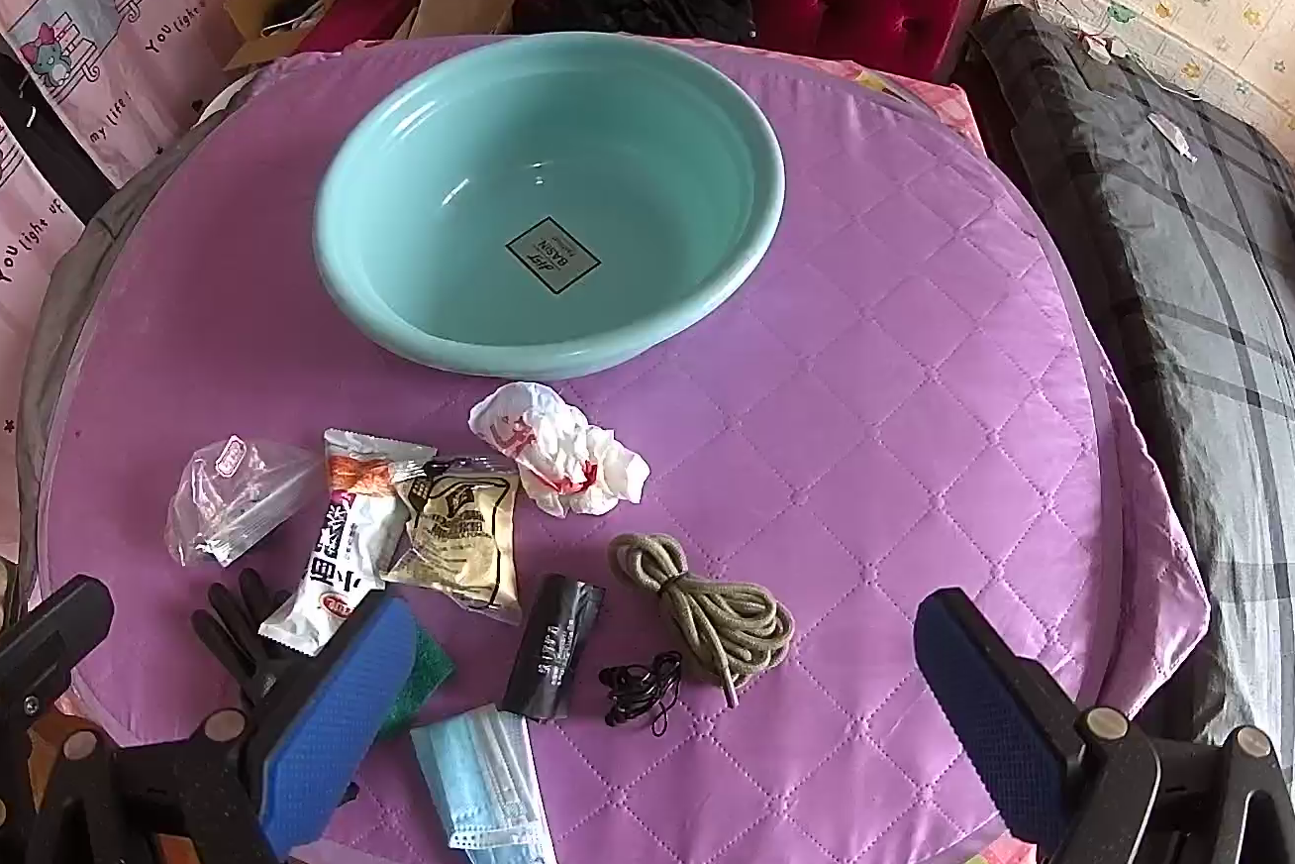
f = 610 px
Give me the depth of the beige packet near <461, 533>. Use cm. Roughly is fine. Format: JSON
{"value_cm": 30}
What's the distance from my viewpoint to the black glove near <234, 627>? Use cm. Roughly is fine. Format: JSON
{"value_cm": 27}
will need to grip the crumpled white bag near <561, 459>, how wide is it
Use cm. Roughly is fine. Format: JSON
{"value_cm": 5}
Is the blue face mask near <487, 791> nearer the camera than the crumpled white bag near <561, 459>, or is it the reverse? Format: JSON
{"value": "blue face mask"}
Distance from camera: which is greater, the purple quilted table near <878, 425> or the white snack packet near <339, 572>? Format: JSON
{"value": "purple quilted table"}
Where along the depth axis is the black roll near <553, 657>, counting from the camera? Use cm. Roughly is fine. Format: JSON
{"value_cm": 28}
